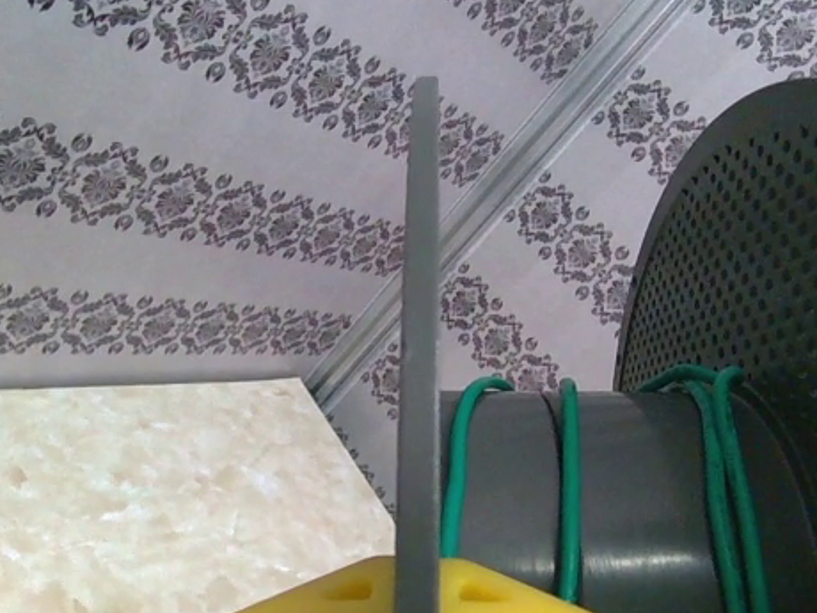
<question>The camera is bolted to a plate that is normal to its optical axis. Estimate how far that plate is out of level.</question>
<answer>69°.</answer>
